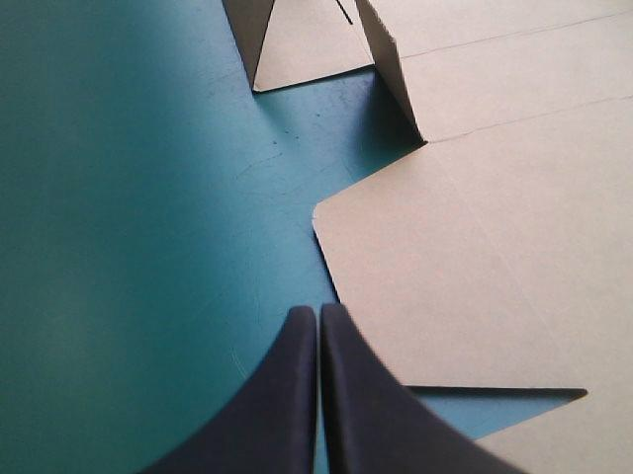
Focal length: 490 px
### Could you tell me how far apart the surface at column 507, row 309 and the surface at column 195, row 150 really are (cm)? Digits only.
23.3

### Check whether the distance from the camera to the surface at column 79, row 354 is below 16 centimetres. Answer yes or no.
no

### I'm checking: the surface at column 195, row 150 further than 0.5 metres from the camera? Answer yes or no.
no

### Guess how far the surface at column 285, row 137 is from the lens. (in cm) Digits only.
36.0

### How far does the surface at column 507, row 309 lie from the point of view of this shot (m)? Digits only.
0.268

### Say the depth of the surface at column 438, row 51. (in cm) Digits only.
41.2

